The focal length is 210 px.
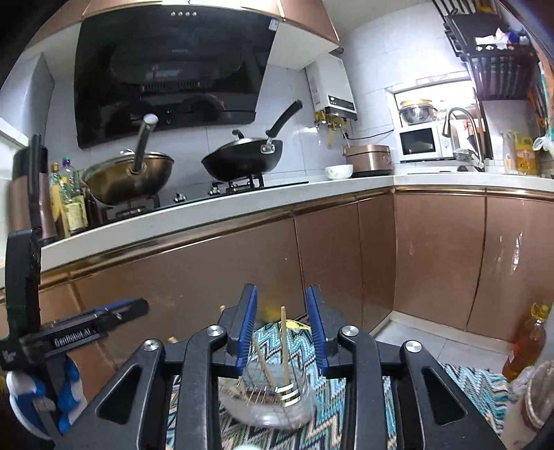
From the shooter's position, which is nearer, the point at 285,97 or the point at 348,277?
the point at 348,277

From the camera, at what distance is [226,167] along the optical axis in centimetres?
70.2

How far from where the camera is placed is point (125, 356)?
333 millimetres

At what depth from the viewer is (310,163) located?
51.74 inches

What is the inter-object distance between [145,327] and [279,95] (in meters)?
1.37

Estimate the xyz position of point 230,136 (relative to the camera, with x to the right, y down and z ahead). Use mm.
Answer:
(-265, -517, 1003)

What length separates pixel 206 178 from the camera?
97.0 cm

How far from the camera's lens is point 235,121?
969mm

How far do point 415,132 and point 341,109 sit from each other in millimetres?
532

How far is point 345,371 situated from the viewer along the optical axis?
0.218ft

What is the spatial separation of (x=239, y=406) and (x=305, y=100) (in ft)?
5.17

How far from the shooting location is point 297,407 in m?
0.22

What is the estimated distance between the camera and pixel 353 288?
2.507ft

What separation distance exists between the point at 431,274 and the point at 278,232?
0.78 meters

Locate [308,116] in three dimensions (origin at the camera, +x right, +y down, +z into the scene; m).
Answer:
(0.181, -0.809, 1.278)

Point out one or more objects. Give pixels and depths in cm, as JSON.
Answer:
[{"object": "white bowl", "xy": [338, 171], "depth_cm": 121.1}, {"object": "black wok", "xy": [242, 159], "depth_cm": 68.0}, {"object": "white countertop", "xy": [240, 203], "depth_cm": 46.6}, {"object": "rice cooker", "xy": [369, 159], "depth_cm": 121.5}, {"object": "container", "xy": [270, 402], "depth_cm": 21.4}, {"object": "metal pot", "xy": [128, 177], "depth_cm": 46.3}]

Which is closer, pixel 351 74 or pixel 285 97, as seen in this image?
pixel 285 97

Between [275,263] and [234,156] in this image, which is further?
[234,156]
